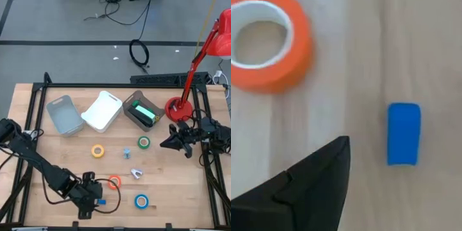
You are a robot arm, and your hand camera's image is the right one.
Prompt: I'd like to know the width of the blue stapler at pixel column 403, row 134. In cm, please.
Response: 2.0 cm.

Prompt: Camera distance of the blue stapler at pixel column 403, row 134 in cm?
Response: 16.6 cm.

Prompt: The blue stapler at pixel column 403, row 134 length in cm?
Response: 3.8 cm.

